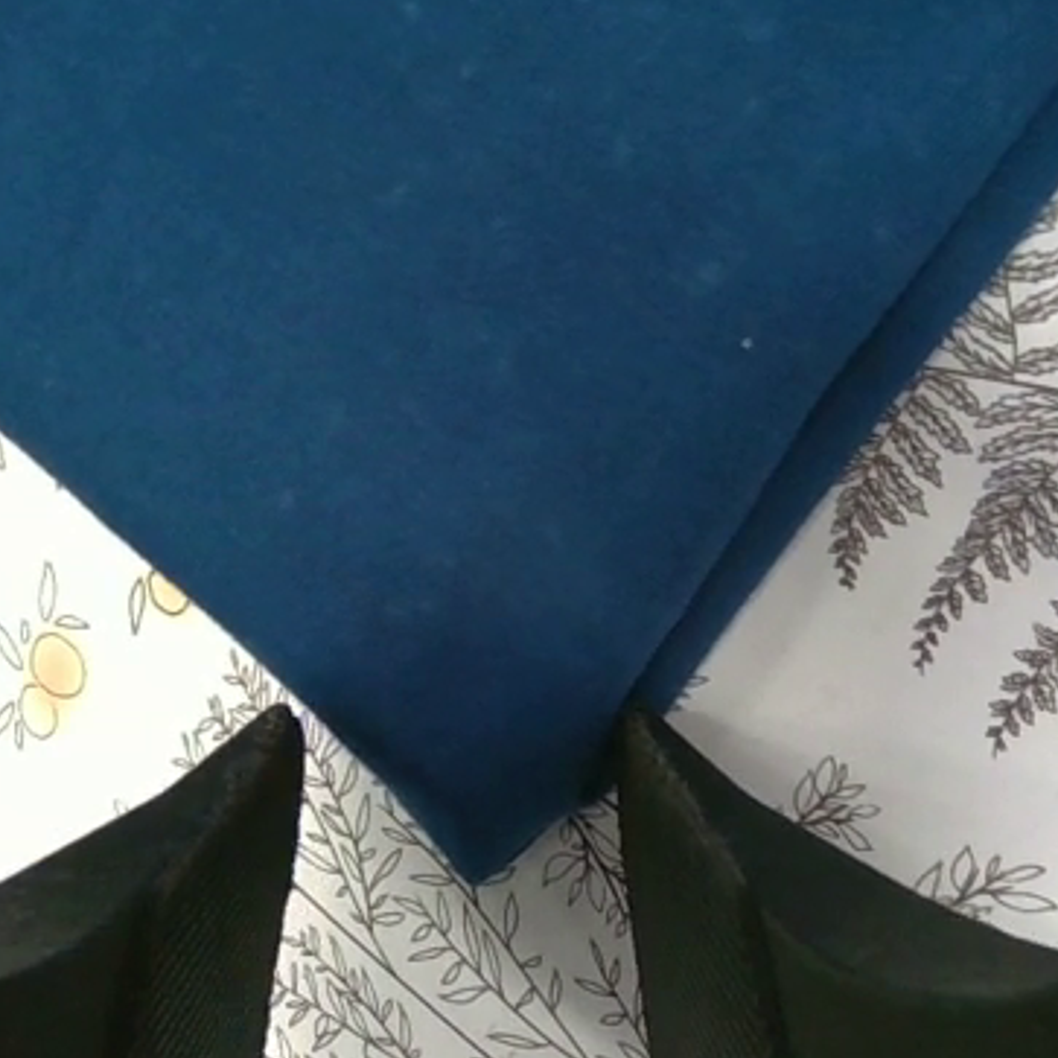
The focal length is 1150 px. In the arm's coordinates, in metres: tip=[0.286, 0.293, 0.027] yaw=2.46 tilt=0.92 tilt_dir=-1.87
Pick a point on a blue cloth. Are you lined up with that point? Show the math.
Blue cloth: pixel (450, 252)
Going straight down, the gripper lands at: (489, 720)
Offset right in the image ≈ -0.005 m
Offset up in the image ≈ 0.064 m
Image right, in the arm's axes = (cos(yaw), sin(yaw)) = (cos(2.46), sin(2.46)) = (-0.777, 0.630)
Image up, in the arm's axes = (-sin(yaw), cos(yaw)) = (-0.630, -0.777)
Move = offset right × image right + offset up × image up = -0.005 × (-0.777, 0.630) + 0.064 × (-0.630, -0.777) = (-0.036, -0.053) m
Target = tip + move = (0.286, 0.293) + (-0.036, -0.053) = (0.250, 0.240) m
Length of the move = √((-0.036)² + (-0.053)²) = 0.064 m
Lined up (within 0.02 m)? 0.064 ≥ 0.02, so no
